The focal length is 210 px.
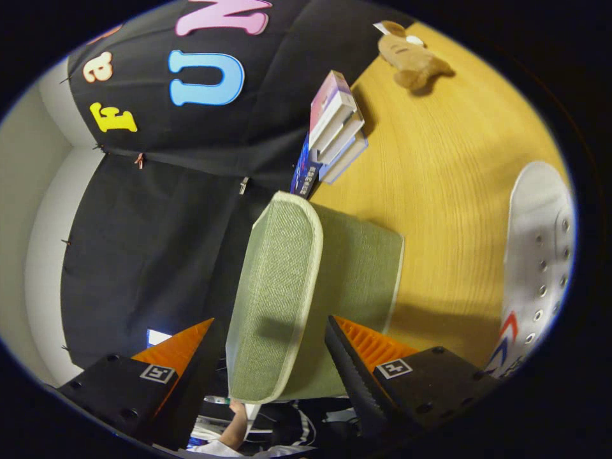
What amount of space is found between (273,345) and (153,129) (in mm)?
1246

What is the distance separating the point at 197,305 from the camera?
0.886 metres

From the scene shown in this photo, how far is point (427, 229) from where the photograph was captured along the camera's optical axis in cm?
21.8

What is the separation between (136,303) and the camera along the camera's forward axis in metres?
0.767

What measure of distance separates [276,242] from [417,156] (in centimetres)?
23.9

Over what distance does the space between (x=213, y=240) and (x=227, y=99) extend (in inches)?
30.99

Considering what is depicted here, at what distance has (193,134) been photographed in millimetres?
862

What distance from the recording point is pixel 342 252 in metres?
0.212

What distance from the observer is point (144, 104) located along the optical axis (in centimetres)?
57.7

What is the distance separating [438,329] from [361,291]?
0.103 meters

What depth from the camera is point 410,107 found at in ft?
0.849

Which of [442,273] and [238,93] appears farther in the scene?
[238,93]

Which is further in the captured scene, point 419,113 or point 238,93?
point 238,93

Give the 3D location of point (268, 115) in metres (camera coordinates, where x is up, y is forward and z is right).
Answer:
(0.550, 0.747, -0.138)

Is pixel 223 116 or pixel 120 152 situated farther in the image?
pixel 120 152

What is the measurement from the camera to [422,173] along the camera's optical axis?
23.8cm

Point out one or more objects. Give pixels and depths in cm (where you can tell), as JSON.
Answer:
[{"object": "box lid", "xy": [276, 286], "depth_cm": 15.8}, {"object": "pale wall", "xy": [6, 210]}]

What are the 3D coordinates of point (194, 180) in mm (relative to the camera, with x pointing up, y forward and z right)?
(336, 1065, -636)
